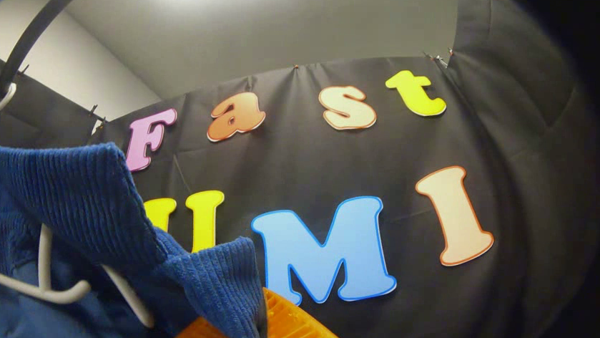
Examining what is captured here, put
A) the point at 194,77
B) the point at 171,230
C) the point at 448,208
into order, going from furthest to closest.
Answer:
the point at 194,77
the point at 171,230
the point at 448,208

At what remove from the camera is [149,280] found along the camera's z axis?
95 millimetres

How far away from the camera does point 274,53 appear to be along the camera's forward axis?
6.870 ft

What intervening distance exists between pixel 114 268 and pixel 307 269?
439 millimetres

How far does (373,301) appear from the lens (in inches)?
15.71

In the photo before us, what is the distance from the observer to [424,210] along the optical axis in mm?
503

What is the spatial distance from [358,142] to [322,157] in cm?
12.3

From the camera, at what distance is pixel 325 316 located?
1.295 ft

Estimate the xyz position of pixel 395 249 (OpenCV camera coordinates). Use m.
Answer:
(0.226, 0.199, 0.463)

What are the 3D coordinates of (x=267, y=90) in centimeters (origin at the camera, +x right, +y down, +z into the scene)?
(-11.4, -34.1, 82.3)

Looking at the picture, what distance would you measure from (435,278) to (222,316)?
1.684 ft

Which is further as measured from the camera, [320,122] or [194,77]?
[194,77]

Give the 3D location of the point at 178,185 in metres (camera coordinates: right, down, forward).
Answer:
(-0.382, 0.055, 0.649)

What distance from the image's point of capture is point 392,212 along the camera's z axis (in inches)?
20.35

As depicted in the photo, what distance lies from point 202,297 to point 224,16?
2.28 m

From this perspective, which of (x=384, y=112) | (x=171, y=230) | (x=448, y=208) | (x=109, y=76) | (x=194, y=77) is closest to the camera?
(x=448, y=208)

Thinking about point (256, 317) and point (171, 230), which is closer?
point (256, 317)

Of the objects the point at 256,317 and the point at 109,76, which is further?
the point at 109,76

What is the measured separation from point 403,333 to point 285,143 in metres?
0.66

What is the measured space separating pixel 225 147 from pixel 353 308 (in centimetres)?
62.9

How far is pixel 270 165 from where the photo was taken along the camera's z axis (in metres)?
0.64

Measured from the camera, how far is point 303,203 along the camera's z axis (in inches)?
22.23

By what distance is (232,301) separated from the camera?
0.310 feet
